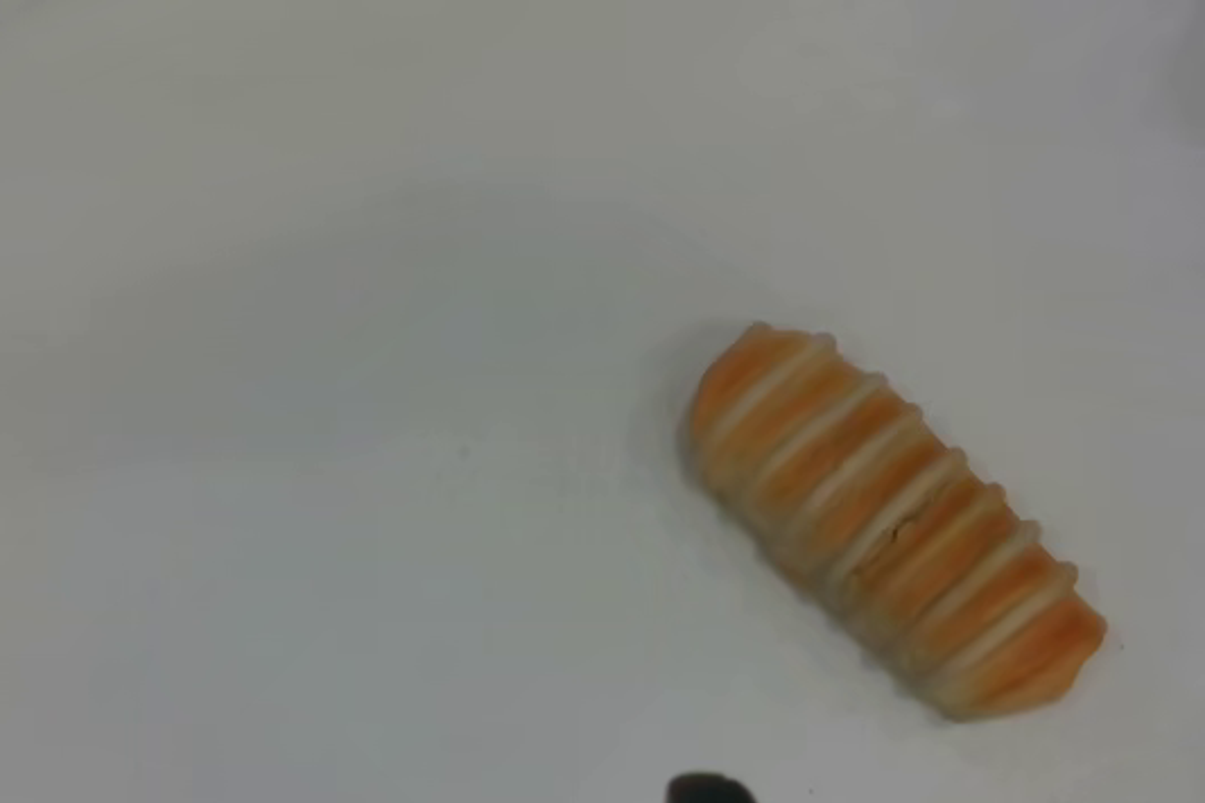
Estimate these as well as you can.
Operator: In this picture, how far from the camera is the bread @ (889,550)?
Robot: 16.5 inches
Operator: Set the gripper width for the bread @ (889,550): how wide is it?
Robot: 2.5 inches
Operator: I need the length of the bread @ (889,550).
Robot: 5.8 inches
